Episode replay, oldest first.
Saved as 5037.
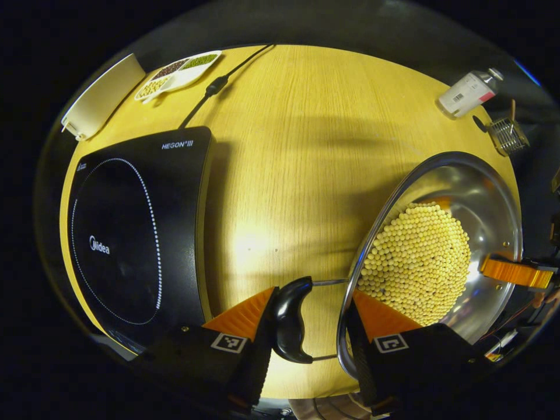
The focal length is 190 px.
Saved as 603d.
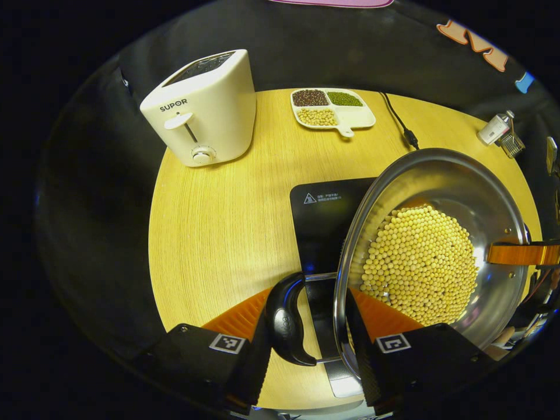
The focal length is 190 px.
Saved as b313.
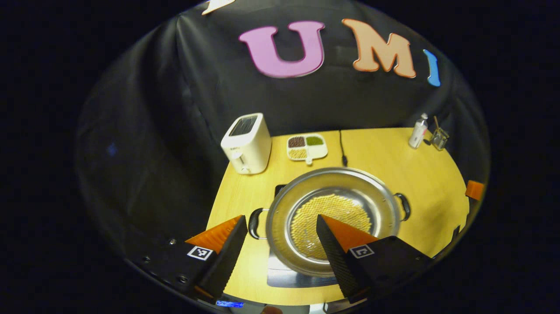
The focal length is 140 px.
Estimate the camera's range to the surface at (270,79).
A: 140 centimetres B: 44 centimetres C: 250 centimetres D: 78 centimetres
B
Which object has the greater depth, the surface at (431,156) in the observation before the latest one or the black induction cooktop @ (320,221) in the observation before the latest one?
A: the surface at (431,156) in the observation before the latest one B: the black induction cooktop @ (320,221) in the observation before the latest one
B
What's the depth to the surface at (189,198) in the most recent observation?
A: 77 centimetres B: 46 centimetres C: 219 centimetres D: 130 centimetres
B
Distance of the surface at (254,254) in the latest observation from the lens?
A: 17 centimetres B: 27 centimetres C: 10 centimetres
B
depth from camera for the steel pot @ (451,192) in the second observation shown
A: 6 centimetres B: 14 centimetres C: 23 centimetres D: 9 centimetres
B
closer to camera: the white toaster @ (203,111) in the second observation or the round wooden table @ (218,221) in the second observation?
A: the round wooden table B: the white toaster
B
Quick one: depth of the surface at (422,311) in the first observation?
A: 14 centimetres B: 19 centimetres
A
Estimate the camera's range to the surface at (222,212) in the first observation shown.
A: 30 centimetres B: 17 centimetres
B
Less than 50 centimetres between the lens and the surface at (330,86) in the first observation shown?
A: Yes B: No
A
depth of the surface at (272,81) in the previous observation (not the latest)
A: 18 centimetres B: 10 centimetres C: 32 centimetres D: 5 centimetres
C
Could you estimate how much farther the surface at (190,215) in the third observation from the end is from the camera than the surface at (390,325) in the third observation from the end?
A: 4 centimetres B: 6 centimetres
B
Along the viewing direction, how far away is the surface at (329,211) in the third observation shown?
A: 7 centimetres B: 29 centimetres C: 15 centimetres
B
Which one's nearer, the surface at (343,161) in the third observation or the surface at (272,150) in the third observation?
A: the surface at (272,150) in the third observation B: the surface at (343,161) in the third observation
B
